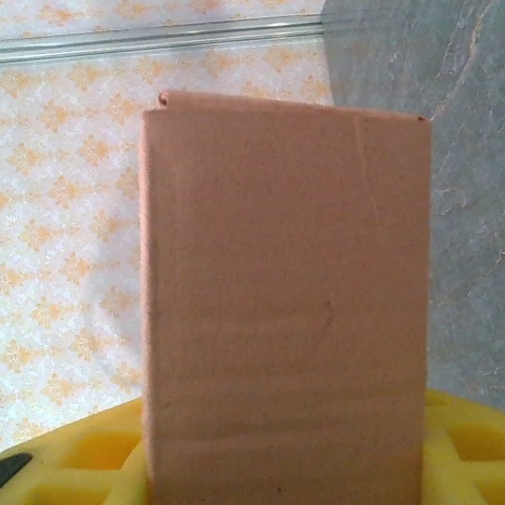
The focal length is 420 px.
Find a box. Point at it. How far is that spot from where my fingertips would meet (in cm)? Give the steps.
Where the fingertips would meet: pixel (289, 401), depth ≈ 9.3 cm
Box: pixel (283, 310), depth ≈ 6.2 cm
Ahead = object depth - fingertip depth = 6.2 - 9.3 = -3.1 cm
Right of the fingertips ≈ -0.1 cm
Down from the fingertips ≈ -2.5 cm
Distance = sqrt(ahead^2 + right^2 + down^2) = sqrt((-3.1)^2 + (-0.1)^2 + (-2.5)^2) = 4.0 cm
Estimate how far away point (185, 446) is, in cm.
6.1
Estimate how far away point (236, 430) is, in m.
0.062
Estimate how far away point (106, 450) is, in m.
0.072
